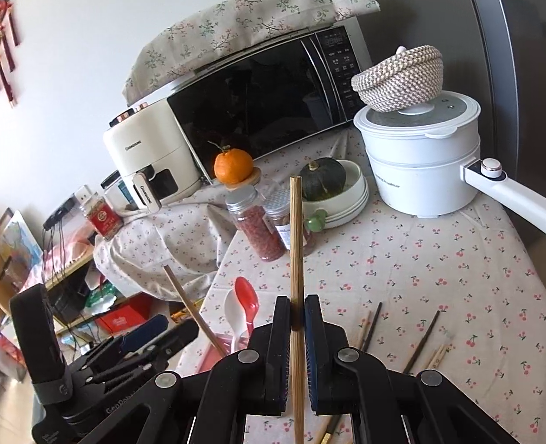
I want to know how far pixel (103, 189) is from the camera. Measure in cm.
77.2 cm
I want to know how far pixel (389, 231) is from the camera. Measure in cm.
45.3 cm
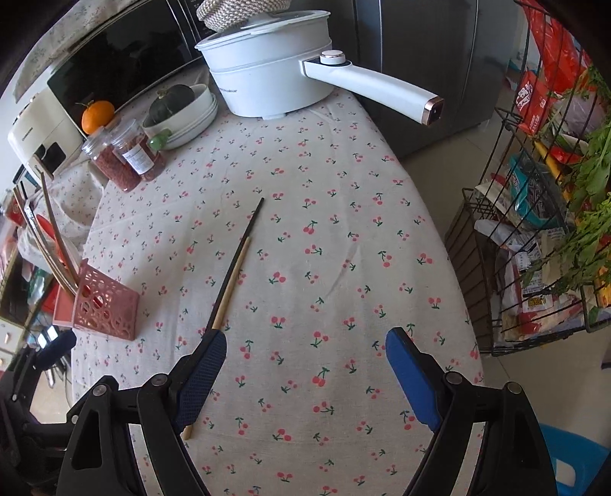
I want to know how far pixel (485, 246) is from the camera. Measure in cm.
31.2 cm
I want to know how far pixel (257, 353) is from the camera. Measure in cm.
20.9 cm
